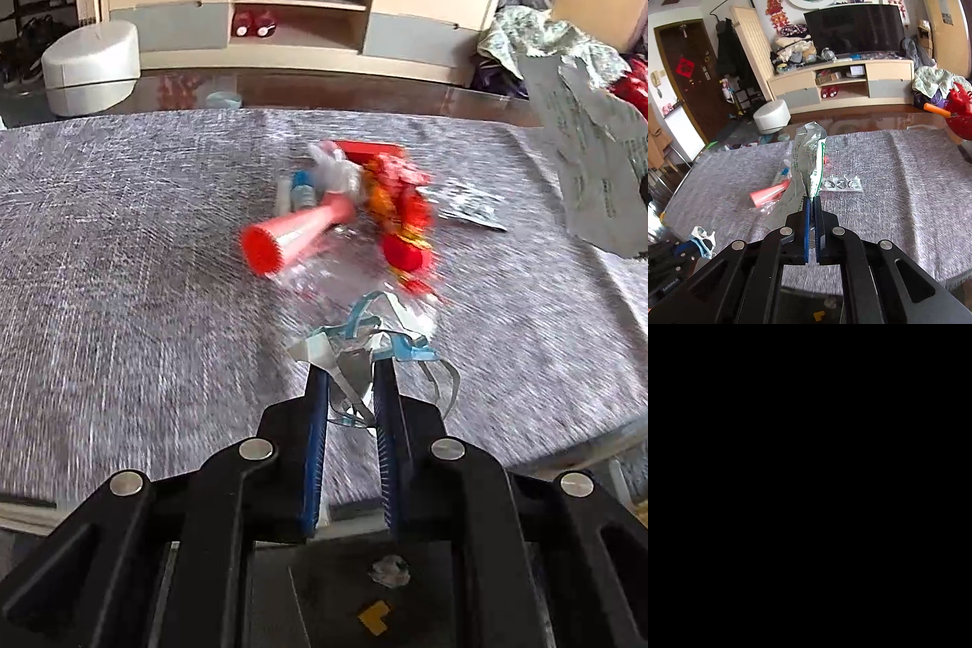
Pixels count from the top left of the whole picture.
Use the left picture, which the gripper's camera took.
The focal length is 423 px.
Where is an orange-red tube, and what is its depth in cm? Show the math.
Position in the image: (294, 237)
Opposite edges: (291, 212), (308, 255)
Apparent span = sqrt((308 - 291)^2 + (255 - 212)^2) = 46 px
Actual span: about 3.1 cm
Distance from the camera = focal length * actual span / apparent span = 423 * 3.1 / 46 = 28.5 cm
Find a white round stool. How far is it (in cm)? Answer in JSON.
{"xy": [93, 63], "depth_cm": 90.6}
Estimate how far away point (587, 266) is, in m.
0.357
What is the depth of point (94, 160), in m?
0.348
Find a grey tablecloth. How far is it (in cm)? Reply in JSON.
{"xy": [45, 247], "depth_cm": 26.9}
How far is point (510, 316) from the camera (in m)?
0.302
